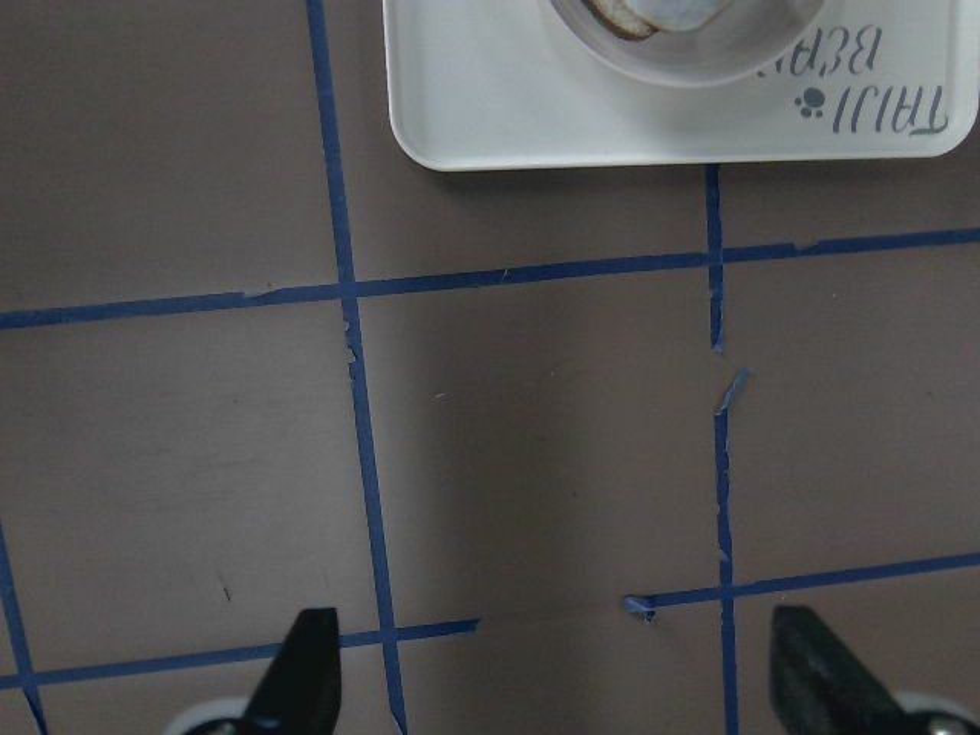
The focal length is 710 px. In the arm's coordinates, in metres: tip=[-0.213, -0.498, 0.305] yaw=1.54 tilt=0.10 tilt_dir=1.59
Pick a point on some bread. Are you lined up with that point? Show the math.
Bread: pixel (631, 26)
Going straight down, the gripper lands at: (468, 408)
Gap right in the image ≈ 0.107 m
Gap up in the image ≈ 0.235 m
Image right, in the arm's axes = (cos(yaw), sin(yaw)) = (cos(1.54), sin(1.54)) = (0.031, 1.000)
Image up, in the arm's axes = (-sin(yaw), cos(yaw)) = (-1.000, 0.031)
Move = gap right * image right + gap up * image up = 0.107 * (0.031, 1.000) + 0.235 * (-1.000, 0.031) = (-0.232, 0.114) m
New position = tip + move = (-0.213, -0.498) + (-0.232, 0.114) = (-0.445, -0.384) m
Distance to move = sqrt((-0.232)^2 + 0.114^2) = 0.258 m
Lined up (within 0.02 m)? 0.258 >= 0.02, so no
